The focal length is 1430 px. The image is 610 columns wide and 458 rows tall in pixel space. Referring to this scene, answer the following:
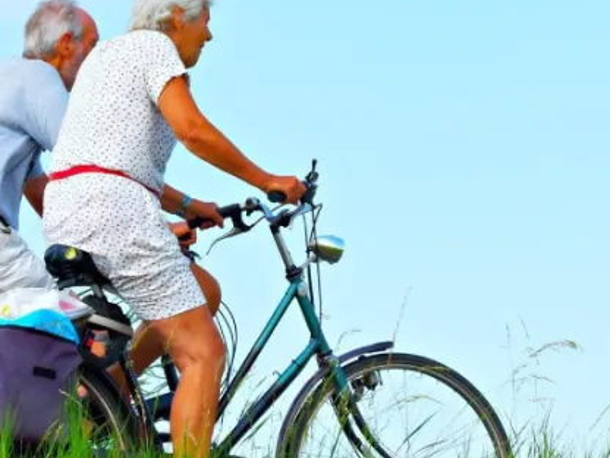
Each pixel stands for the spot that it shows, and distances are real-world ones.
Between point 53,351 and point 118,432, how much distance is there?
0.42m

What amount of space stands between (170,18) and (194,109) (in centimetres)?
41

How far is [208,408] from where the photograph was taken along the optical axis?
522 centimetres

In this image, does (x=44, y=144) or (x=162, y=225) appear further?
(x=44, y=144)

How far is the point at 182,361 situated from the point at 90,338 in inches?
13.8

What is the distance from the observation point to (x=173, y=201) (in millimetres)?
5750

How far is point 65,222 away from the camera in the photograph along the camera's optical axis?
5120 millimetres

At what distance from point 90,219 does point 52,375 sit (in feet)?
1.86

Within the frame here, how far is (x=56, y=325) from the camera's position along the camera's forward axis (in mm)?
5049

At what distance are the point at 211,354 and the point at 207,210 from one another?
72 centimetres

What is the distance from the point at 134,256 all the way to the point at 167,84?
24.6 inches

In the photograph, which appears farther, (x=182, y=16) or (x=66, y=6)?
(x=66, y=6)

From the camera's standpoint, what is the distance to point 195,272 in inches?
222

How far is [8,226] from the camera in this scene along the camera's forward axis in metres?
6.08

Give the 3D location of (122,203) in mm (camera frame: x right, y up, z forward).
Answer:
(-650, 91, 5064)

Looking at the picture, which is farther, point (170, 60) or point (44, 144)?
point (44, 144)

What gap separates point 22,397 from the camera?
492 centimetres

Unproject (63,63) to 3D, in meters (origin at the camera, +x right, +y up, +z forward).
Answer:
(-1.07, 0.73, 6.29)

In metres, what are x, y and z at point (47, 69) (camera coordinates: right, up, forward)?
(-1.11, 0.68, 6.10)

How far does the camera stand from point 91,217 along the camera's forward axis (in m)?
5.07

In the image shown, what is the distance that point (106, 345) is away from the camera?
17.4ft
